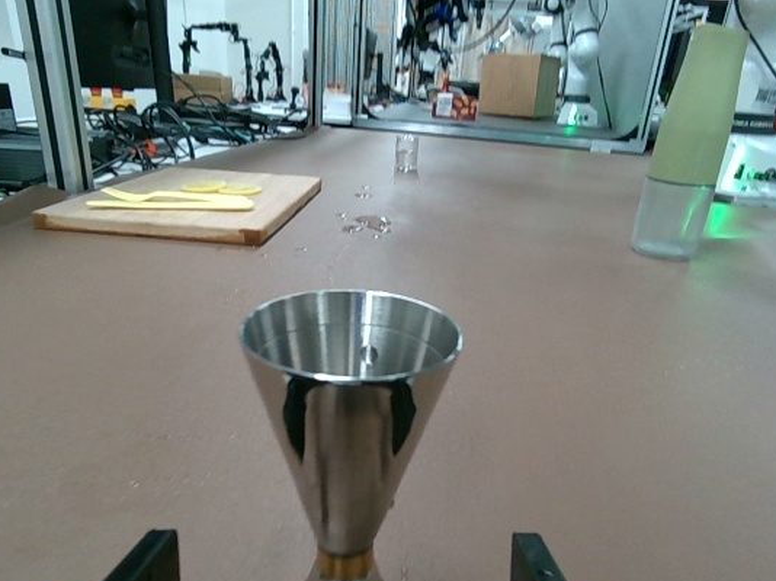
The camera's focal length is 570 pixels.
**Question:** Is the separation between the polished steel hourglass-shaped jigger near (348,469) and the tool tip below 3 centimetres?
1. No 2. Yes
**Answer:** 1. No

